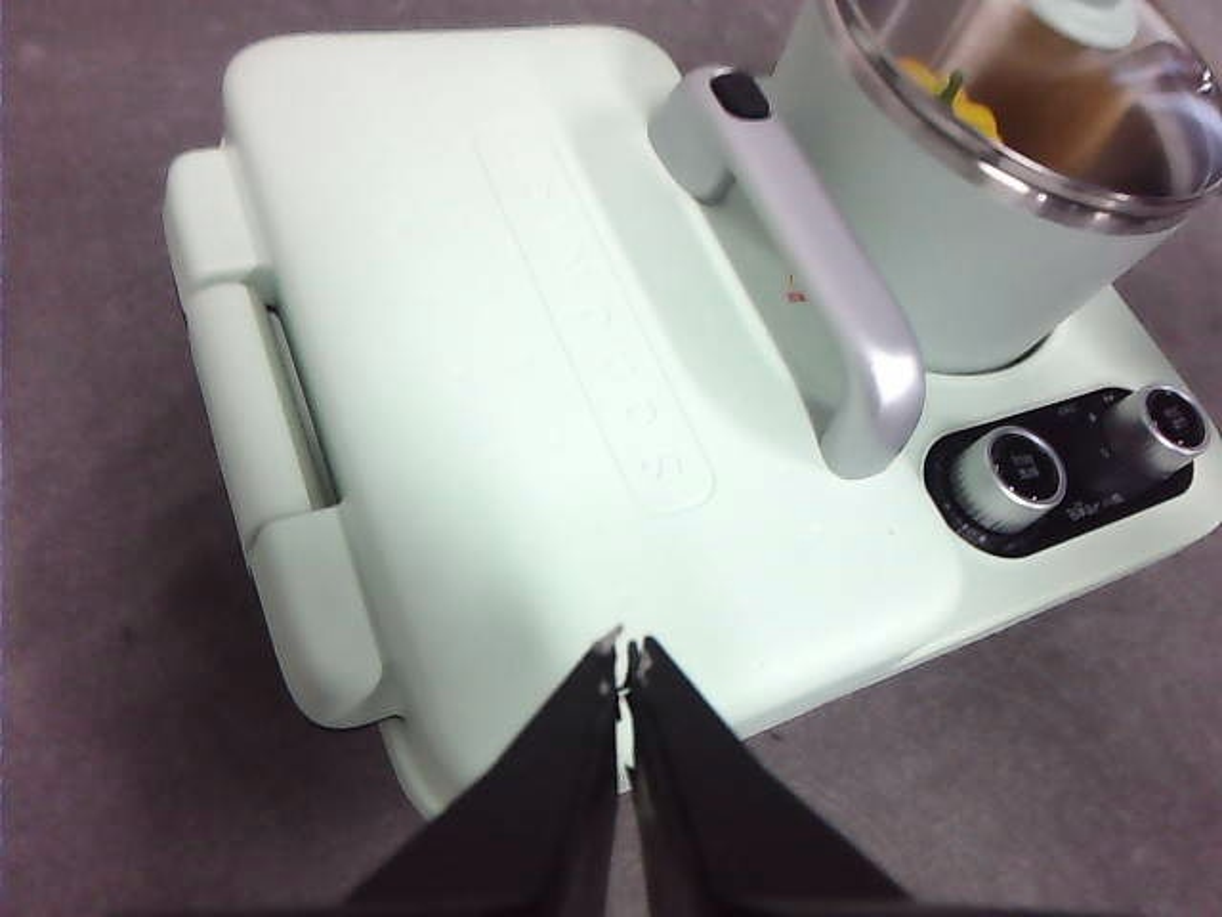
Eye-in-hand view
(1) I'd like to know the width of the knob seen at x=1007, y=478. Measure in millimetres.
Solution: Somewhere near 37 mm.
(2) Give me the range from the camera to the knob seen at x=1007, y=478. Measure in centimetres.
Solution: Looks like 29.7 cm.
